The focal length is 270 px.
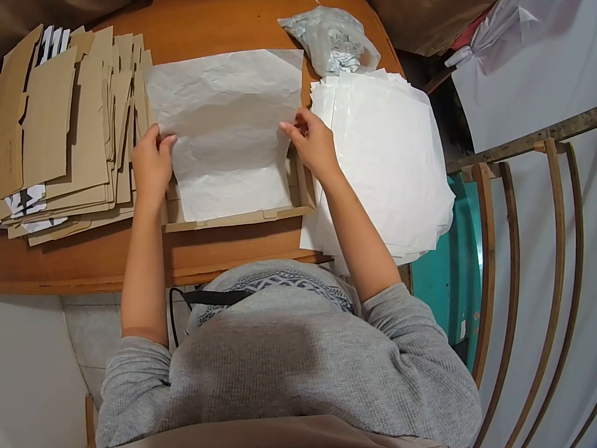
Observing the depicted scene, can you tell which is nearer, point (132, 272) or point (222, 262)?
point (132, 272)

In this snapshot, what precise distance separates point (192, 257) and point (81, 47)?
531 millimetres

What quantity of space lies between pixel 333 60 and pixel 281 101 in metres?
0.29

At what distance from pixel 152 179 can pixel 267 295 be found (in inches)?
8.46

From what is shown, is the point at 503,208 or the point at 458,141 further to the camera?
the point at 458,141

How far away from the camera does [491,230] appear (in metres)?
0.58

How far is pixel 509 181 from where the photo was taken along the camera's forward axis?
63.2 cm

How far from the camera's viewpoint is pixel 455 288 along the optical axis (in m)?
0.80

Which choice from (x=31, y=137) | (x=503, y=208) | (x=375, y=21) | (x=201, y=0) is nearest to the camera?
(x=31, y=137)

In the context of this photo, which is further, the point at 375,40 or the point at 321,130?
the point at 375,40

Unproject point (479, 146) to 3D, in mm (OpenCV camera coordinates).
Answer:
(619, -238, 734)

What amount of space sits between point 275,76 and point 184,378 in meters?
0.37

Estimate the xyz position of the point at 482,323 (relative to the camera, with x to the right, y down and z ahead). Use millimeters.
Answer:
(524, 282, 593)

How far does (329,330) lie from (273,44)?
0.60 m

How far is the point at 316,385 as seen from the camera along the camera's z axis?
20.3cm

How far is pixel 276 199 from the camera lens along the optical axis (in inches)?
20.87

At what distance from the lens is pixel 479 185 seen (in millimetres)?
582

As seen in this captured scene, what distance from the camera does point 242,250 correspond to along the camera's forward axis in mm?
532

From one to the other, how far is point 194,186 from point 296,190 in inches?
7.98

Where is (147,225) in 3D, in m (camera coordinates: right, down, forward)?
(-0.193, 0.004, 0.310)

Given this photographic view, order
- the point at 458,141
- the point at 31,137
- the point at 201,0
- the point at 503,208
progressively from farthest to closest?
the point at 458,141 → the point at 503,208 → the point at 201,0 → the point at 31,137

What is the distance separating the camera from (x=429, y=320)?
299mm

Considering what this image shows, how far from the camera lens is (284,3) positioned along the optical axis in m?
0.55
